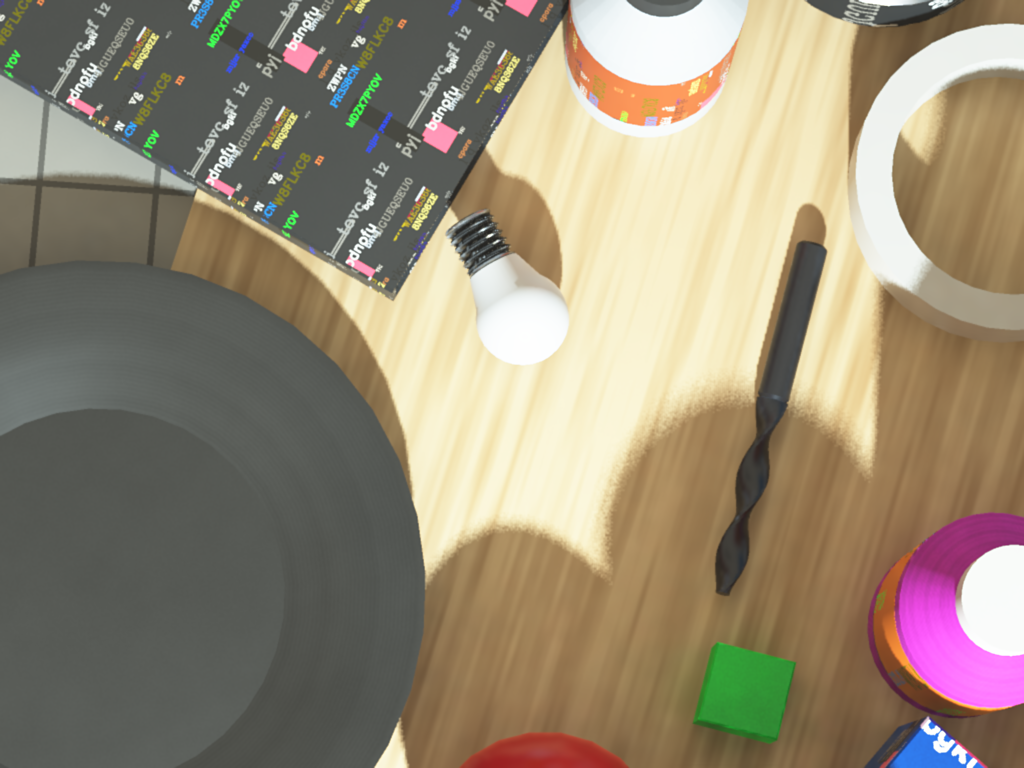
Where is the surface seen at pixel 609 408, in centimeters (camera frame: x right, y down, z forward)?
(3.1, 0.8, 101.8)

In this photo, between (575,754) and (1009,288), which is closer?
(575,754)

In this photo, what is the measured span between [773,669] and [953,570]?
3.36 inches

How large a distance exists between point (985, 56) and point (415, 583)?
245mm

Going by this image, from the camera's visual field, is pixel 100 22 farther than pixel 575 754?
Yes

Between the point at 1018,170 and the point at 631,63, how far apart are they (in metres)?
0.154

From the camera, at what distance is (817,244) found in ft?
3.335

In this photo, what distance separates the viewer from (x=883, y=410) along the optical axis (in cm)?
101.8

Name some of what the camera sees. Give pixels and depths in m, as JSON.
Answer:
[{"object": "block", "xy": [744, 693], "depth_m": 0.977}]

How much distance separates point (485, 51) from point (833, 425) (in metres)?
0.163

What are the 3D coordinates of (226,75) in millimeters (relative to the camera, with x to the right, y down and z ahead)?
(-91, -98, 1017)

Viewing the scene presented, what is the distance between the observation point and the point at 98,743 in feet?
3.270

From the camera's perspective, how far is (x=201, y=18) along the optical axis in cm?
102.0

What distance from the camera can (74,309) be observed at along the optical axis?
1005 millimetres

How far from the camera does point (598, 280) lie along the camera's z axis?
1024 mm

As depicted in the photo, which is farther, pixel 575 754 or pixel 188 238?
pixel 188 238

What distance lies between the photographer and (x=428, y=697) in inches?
39.51

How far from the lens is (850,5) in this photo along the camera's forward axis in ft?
3.327
